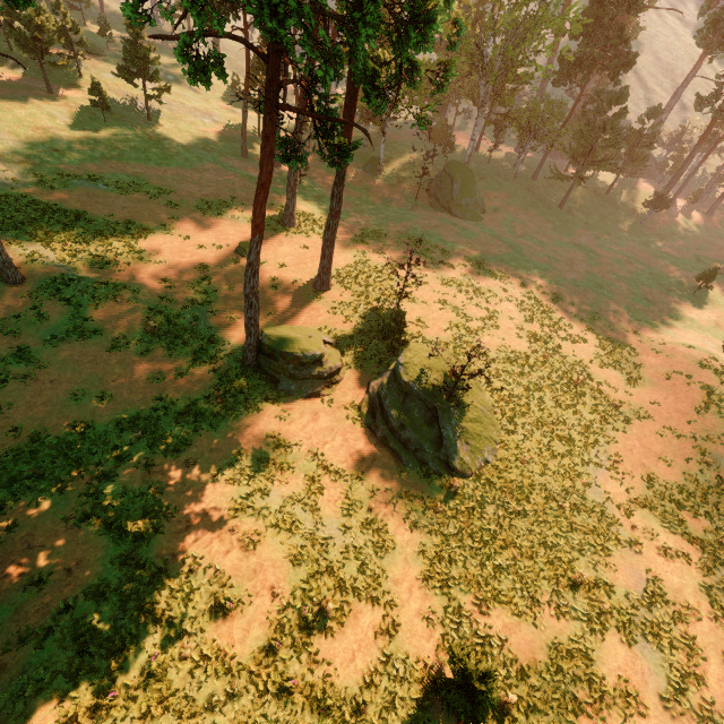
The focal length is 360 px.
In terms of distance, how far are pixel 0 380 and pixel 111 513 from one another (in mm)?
8986

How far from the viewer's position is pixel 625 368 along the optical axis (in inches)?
1084

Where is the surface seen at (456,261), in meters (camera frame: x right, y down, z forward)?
(9.26, -9.81, 35.47)

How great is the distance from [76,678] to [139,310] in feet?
55.9

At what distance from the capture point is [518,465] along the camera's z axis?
763 inches

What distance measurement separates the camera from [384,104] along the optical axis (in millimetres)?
18094

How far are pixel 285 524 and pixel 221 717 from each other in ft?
18.6

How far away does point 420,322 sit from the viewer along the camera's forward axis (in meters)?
27.0

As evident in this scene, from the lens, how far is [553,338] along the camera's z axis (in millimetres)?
28797

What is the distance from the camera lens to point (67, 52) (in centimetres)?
4112

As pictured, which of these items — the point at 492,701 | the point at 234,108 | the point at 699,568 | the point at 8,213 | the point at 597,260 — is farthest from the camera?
the point at 234,108

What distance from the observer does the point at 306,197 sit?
1561 inches

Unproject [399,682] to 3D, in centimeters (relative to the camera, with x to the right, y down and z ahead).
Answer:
(124, 1051, 1187)

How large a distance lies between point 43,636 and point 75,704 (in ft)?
7.26

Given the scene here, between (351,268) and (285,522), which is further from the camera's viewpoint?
(351,268)

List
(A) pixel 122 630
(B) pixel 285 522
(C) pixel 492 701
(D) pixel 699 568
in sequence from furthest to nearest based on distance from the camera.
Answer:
1. (D) pixel 699 568
2. (B) pixel 285 522
3. (A) pixel 122 630
4. (C) pixel 492 701

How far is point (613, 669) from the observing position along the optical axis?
13.3 metres

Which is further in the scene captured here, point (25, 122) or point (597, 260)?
point (597, 260)

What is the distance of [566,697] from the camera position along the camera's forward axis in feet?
40.5

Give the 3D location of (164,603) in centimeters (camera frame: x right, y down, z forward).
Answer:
(-646, 791, 1185)

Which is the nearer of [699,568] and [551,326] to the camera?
[699,568]

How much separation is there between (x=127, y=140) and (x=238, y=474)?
1447 inches

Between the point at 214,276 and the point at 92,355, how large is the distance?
983 centimetres
